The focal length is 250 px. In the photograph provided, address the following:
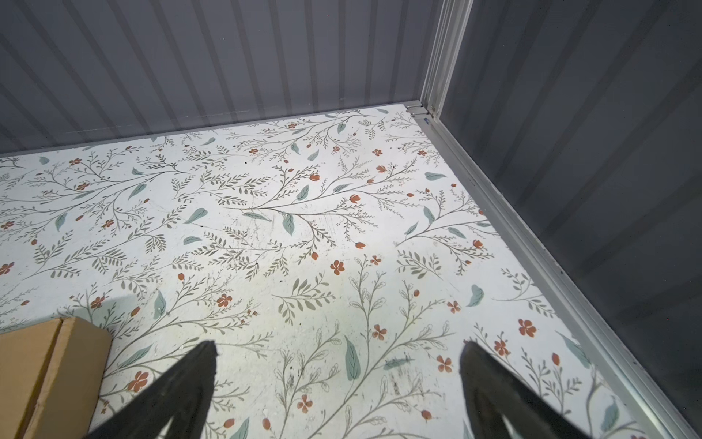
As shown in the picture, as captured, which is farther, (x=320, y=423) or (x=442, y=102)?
(x=442, y=102)

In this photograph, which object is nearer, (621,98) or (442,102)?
(621,98)

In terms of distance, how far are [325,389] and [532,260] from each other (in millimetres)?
289

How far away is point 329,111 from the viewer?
545 millimetres

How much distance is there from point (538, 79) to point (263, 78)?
0.437 metres

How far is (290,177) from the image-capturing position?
1.268 ft

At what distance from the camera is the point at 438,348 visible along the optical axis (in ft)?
0.770

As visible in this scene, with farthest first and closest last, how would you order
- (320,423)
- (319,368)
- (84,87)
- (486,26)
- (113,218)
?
(84,87) > (486,26) > (113,218) > (319,368) > (320,423)

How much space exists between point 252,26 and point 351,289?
42.4cm

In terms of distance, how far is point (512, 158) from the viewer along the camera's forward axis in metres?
0.375

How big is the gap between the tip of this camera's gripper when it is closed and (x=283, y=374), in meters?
0.164

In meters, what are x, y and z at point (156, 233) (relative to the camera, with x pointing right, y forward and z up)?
(-0.238, 0.325, -0.025)

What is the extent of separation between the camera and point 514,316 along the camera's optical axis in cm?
25.1

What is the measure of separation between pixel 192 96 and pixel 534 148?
57.3cm

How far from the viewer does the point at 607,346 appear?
24.2 centimetres

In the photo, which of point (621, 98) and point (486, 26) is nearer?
point (621, 98)

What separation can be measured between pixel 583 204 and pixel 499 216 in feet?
0.289

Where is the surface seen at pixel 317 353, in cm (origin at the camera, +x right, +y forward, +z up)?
(-1.9, 23.5, -12.5)

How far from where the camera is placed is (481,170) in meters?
0.446

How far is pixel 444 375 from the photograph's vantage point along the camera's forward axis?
0.727 ft

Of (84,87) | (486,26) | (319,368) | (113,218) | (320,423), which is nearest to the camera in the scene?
(320,423)

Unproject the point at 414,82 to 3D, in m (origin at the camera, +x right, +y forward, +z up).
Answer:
(0.165, 0.533, 0.266)

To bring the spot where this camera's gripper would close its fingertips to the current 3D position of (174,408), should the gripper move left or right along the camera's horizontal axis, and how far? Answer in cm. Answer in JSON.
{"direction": "left", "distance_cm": 4.5}

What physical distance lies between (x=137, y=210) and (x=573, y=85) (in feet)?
1.872

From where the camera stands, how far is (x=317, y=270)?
28.8 centimetres

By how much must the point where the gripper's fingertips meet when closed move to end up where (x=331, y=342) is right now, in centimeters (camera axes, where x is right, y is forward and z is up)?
(-0.6, 14.6, -6.7)

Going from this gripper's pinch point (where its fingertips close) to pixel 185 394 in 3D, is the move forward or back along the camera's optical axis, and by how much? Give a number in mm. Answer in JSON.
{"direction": "back", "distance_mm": 21}
